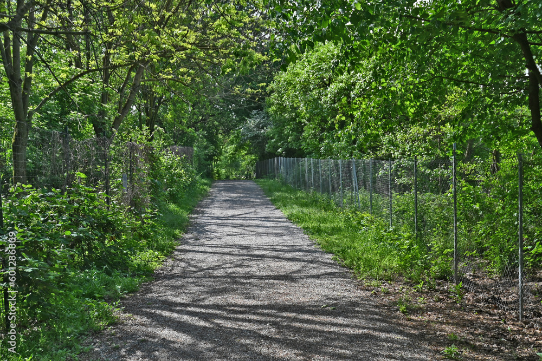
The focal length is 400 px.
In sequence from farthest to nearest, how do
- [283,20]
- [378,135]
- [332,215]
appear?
[332,215]
[378,135]
[283,20]

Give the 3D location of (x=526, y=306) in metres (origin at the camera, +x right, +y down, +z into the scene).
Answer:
(3.27, 1.62, 5.16)

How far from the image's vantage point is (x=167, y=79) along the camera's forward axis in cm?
1197

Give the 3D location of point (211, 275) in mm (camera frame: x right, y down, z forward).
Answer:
(-1026, 1640, 6969)

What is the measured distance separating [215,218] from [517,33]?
10949 mm

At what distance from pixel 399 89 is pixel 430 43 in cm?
183

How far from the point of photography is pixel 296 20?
17.0ft

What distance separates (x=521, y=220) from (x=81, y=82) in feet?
36.7

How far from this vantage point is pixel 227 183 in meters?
36.6

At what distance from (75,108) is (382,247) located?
10379 millimetres

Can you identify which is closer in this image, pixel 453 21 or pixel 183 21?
pixel 453 21

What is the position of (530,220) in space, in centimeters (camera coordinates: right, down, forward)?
(358, 55, 557)

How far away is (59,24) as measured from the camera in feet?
32.4

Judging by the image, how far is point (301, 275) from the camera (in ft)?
22.6

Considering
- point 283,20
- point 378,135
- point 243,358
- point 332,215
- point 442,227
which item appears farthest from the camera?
point 332,215

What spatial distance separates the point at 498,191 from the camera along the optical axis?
19.1 feet

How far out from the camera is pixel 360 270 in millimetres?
6938

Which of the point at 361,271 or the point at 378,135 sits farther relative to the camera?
the point at 378,135

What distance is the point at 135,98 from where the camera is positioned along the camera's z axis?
53.4 feet

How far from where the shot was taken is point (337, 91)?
12.3m

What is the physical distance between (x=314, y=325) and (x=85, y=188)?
3892mm

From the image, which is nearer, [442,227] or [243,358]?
[243,358]

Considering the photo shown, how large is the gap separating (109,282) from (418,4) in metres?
5.77
